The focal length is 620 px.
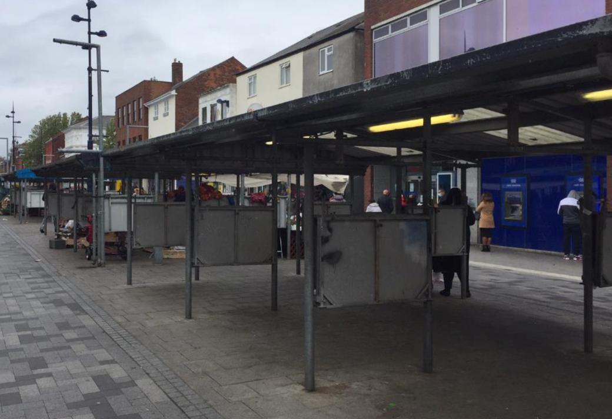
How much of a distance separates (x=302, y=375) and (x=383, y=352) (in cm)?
122

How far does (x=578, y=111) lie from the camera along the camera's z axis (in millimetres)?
6191

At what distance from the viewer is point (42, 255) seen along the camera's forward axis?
656 inches

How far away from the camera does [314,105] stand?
5000 millimetres

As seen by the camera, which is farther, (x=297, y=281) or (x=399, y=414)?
(x=297, y=281)

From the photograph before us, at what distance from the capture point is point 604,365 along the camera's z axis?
6.09m

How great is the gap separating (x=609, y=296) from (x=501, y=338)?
397cm

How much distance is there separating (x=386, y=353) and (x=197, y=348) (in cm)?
205

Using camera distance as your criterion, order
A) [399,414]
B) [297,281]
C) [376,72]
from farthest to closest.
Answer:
1. [376,72]
2. [297,281]
3. [399,414]

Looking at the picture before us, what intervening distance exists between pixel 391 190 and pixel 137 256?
11.4 m

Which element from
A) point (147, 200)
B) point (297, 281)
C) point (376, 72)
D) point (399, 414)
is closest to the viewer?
point (399, 414)

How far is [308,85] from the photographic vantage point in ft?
95.0

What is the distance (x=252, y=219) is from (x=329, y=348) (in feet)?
8.91

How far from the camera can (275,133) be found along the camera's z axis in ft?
20.7

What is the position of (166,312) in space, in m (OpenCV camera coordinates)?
(-1.98, 1.46, 8.77)

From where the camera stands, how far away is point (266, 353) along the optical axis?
6496 millimetres

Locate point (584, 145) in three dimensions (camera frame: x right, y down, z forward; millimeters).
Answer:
(2947, -683, 6531)

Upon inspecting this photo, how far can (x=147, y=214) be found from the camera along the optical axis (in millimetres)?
10922

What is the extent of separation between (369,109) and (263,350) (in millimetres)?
2922

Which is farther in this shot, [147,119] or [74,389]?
[147,119]

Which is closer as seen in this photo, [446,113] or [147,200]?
[446,113]

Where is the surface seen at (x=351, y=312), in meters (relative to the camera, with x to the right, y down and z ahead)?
(0.64, 1.45, 8.66)

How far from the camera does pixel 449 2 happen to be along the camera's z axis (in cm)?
1936
